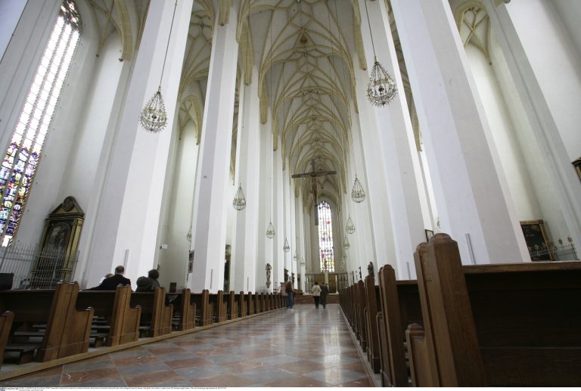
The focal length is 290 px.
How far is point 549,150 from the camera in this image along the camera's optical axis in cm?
670

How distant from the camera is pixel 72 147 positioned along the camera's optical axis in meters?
11.2

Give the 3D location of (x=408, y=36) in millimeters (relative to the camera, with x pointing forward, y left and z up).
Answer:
(4711, -1939, 2602)

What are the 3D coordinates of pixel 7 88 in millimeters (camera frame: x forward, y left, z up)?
(7965, 7823, 2974)

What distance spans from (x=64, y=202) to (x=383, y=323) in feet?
39.7

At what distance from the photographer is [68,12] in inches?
437

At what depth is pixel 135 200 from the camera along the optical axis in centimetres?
563

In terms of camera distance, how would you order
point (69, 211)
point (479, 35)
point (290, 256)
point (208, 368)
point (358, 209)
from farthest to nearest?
point (290, 256), point (358, 209), point (479, 35), point (69, 211), point (208, 368)

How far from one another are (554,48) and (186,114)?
53.1ft

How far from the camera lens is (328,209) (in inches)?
1280

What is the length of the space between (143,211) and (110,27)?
11.3 meters

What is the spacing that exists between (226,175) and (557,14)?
386 inches

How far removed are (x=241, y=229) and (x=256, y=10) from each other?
945cm

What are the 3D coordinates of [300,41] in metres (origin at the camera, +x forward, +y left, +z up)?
(15.12, -0.54, 8.07)

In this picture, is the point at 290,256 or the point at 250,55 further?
the point at 290,256

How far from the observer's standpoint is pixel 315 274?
27531mm

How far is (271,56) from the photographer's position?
47.9ft

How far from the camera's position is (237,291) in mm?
10859

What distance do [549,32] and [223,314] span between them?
10.5 m

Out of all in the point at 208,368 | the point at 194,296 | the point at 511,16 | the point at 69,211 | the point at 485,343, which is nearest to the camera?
the point at 485,343

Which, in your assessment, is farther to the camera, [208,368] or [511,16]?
[511,16]

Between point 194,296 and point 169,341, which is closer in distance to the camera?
point 169,341

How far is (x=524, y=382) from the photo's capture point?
879mm
